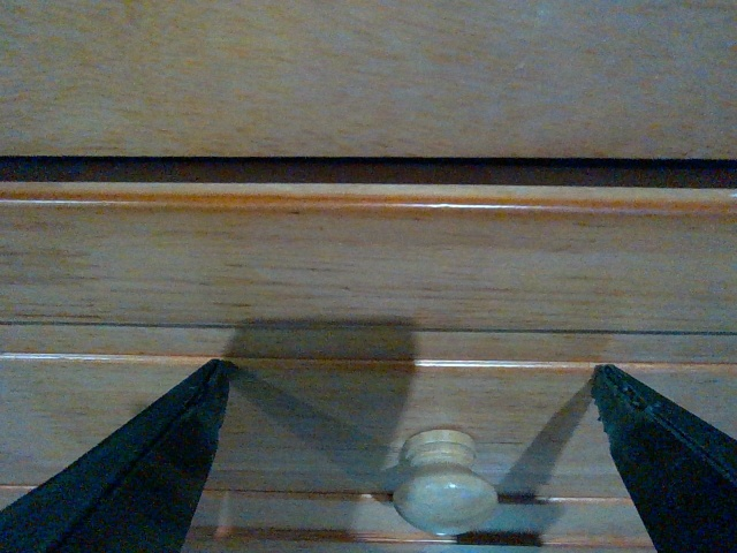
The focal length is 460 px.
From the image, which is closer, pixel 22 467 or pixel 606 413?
pixel 606 413

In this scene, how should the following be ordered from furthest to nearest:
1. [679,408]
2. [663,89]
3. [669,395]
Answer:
[669,395]
[679,408]
[663,89]

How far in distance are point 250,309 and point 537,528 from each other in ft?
0.447

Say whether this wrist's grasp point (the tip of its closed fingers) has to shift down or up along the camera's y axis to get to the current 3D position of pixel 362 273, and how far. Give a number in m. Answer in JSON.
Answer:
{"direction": "up", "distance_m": 0.023}

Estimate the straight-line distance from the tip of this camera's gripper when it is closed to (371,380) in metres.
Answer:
0.008

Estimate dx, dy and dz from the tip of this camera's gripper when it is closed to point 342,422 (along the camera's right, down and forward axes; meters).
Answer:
(-0.015, 0.013, 0.012)

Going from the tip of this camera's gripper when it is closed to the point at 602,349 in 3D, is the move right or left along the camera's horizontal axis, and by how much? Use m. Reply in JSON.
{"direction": "right", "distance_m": 0.040}

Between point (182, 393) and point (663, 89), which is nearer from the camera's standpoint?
point (663, 89)

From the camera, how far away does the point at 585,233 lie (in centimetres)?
7.3

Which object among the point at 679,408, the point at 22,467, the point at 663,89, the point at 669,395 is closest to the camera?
the point at 663,89

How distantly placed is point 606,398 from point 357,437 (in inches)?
2.34

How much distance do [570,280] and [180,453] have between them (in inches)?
2.94

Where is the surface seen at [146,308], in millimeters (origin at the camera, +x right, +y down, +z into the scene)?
(-42, 5, 88)

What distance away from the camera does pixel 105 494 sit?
6.4 cm

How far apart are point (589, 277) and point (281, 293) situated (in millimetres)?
54

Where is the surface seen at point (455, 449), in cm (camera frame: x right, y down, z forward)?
(2.1, 4.0, 11.0)

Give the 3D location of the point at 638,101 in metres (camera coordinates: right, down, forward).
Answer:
(0.037, -0.025, 0.062)

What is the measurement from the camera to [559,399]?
106 millimetres

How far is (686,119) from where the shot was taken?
0.064m

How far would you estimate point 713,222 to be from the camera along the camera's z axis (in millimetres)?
71

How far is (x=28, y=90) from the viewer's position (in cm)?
6.3

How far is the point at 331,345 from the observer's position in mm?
94

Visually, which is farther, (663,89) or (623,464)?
(623,464)

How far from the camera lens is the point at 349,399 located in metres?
0.107

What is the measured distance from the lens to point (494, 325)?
0.089 m
